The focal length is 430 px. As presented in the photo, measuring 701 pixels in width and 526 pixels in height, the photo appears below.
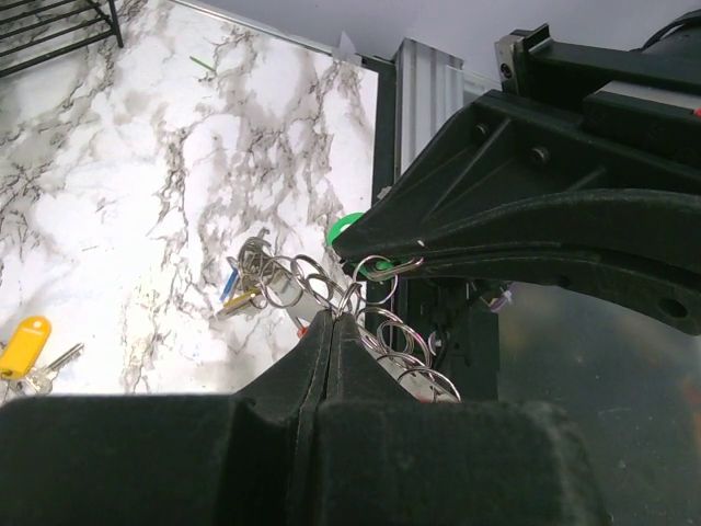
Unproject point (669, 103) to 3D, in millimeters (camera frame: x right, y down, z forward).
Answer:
(80, -42, 108)

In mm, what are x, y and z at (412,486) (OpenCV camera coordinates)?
(4, 15, 30)

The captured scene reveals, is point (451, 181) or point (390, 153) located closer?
point (451, 181)

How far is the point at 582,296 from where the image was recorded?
1.807ft

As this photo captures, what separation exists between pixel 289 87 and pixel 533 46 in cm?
38.6

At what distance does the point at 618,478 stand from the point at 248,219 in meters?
0.507

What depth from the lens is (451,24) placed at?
1.769 ft

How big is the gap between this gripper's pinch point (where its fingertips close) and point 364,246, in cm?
3.1

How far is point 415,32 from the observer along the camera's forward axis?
21.83 inches

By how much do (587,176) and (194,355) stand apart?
13.22 inches

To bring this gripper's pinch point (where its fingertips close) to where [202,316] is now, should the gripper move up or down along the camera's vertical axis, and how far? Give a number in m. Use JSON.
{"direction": "down", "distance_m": 0.024}

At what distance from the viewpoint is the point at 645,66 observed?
4.69 inches

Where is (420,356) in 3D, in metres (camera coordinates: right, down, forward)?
(0.069, 0.092, 0.445)

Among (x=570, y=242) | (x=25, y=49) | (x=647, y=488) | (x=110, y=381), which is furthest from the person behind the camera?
(x=647, y=488)

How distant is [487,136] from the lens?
0.164 m

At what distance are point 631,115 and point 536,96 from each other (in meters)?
0.049

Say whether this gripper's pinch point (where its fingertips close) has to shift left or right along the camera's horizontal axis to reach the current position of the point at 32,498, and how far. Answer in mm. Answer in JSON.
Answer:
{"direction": "left", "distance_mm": 16}

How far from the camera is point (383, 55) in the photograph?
0.589 meters

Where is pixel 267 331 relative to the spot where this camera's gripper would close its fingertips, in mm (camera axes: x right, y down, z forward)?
(-73, 40, 248)

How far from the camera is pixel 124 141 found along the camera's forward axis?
1.312 feet

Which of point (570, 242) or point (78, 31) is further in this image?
point (78, 31)

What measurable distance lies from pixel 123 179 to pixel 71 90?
0.326 ft

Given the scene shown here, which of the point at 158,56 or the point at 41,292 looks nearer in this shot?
the point at 41,292

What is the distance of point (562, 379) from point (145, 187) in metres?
0.496

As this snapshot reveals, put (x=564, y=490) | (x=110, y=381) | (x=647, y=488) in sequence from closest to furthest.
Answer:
(x=564, y=490), (x=110, y=381), (x=647, y=488)

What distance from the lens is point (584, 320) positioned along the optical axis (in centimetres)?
54.1

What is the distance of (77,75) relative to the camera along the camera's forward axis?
15.83 inches
